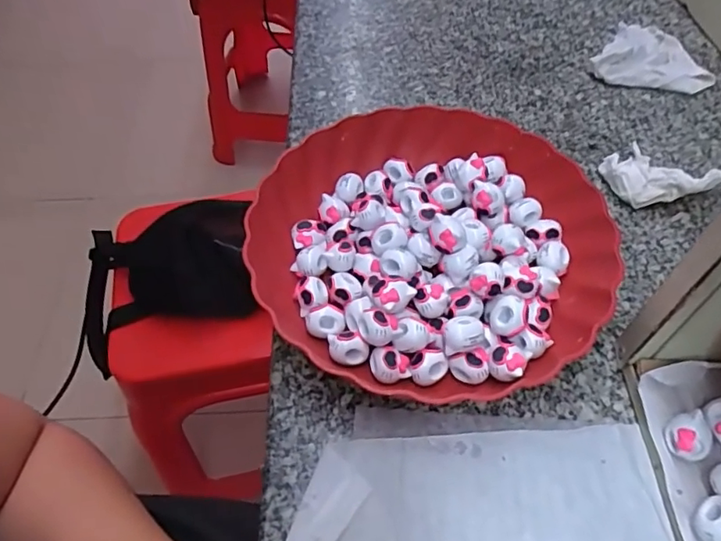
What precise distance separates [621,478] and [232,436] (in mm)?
969

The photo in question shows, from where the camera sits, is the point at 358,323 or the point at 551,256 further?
the point at 551,256

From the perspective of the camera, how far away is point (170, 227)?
0.689m

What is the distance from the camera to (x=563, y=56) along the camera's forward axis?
585 millimetres

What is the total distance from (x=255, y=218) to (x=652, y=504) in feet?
0.975

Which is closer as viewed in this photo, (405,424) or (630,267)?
(405,424)

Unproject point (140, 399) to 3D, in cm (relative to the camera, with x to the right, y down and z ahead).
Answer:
(-27.7, 16.2, 68.8)

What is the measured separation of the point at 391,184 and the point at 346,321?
13.4 cm

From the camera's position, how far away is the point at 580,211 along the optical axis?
1.294 feet

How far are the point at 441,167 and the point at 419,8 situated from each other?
0.300 m

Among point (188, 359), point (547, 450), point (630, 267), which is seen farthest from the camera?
point (188, 359)

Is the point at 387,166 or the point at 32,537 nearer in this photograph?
the point at 32,537

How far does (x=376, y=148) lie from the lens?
445mm

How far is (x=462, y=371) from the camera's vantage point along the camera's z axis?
1.114 feet

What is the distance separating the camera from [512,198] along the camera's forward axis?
421mm

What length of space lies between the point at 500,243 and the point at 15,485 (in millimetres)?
325

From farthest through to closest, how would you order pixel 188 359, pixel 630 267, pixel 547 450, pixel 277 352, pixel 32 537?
pixel 188 359 → pixel 630 267 → pixel 277 352 → pixel 547 450 → pixel 32 537

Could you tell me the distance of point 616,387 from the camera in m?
0.351

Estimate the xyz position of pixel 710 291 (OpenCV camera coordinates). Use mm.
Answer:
(177, 11, 276)

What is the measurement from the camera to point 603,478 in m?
0.314

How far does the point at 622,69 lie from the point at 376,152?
287mm

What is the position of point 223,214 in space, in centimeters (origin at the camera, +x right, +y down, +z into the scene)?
(-16.8, -6.9, 67.0)

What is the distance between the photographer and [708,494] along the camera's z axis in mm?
288
